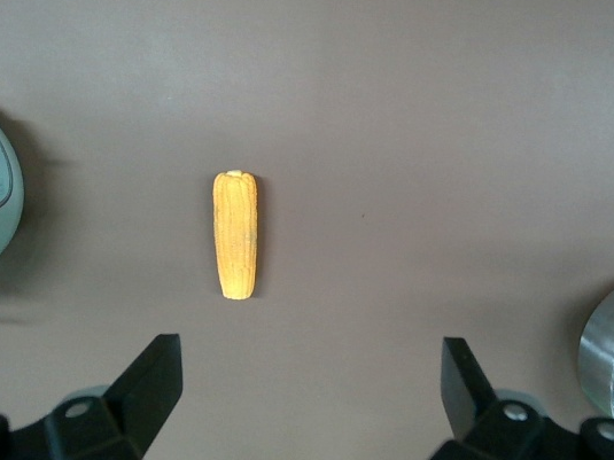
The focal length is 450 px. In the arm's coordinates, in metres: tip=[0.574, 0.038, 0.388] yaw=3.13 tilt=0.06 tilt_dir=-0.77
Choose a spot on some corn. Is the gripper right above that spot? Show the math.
Corn: pixel (233, 190)
Going straight down, the gripper lands at: (347, 211)
Gap right in the picture: about -0.129 m
Gap up in the picture: about 0.031 m
Picture right, in the arm's axes = (cos(yaw), sin(yaw)) = (cos(3.13), sin(3.13)) = (-1.000, 0.012)
Picture up, in the arm's axes = (-sin(yaw), cos(yaw)) = (-0.012, -1.000)
Move = gap right * picture right + gap up * picture up = -0.129 * (-1.000, 0.012) + 0.031 * (-0.012, -1.000) = (0.129, -0.033) m
Goal = tip + move = (0.574, 0.038) + (0.129, -0.033) = (0.703, 0.005) m
Distance to move = sqrt(0.129^2 + (-0.033)^2) = 0.133 m
Lined up (within 0.02 m)? 0.133 >= 0.02, so no
